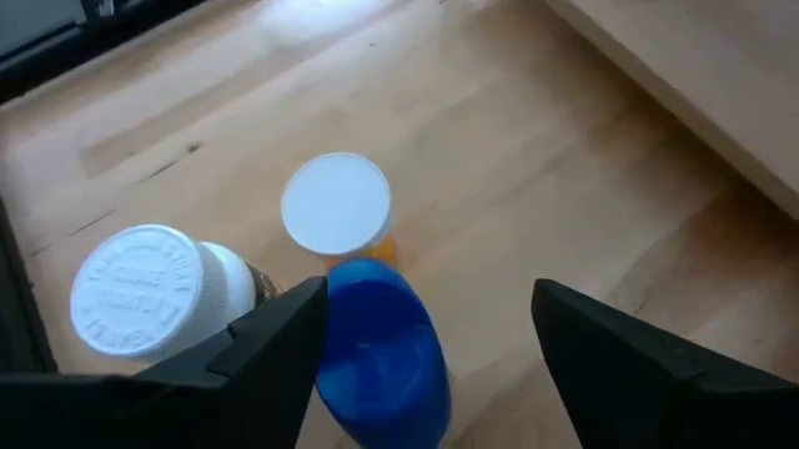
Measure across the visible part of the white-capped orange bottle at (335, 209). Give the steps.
Physical span ≈ 4.5 cm
Edge pixels: (280, 211), (390, 208)
Span in pixels = √((390 − 280)² + (211 − 208)²) = 110 px
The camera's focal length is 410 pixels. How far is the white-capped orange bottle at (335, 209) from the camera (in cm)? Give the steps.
Depth = focal length × physical span / span in pixels = 410 × 4.5 / 110 = 16.8 cm
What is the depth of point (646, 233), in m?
0.225
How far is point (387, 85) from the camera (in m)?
0.266
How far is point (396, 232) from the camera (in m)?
0.233
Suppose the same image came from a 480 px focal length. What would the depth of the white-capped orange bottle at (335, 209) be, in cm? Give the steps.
Depth = focal length × physical span / span in pixels = 480 × 4.5 / 110 = 19.6 cm
